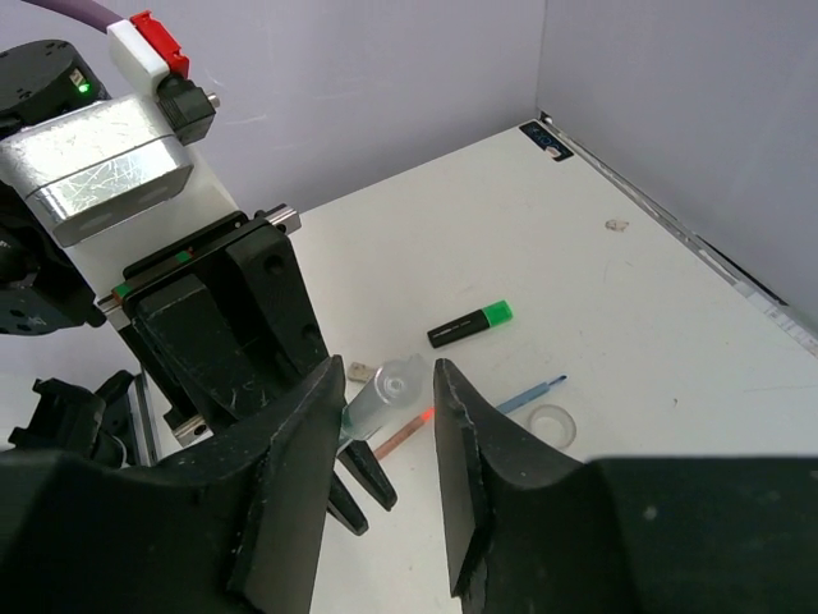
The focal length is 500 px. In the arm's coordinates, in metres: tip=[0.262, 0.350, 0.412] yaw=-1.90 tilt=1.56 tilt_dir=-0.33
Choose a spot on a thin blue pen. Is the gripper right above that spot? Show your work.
Thin blue pen: at (541, 389)
Spot straight below the gripper: (442, 595)
Offset right in the picture ≈ 0.117 m
Offset up in the picture ≈ 0.202 m
Picture right, in the arm's axes = (cos(yaw), sin(yaw)) = (cos(-1.90), sin(-1.90)) = (-0.323, -0.946)
Picture up, in the arm's axes = (-sin(yaw), cos(yaw)) = (0.946, -0.323)
Move = offset right × picture right + offset up × picture up = 0.117 × (-0.323, -0.946) + 0.202 × (0.946, -0.323) = (0.153, -0.176) m
New position = tip + move = (0.262, 0.350) + (0.153, -0.176) = (0.415, 0.174) m
Distance to move = √(0.153² + (-0.176)²) = 0.233 m
Lined up (within 0.02 m)? 0.233 ≥ 0.02, so no
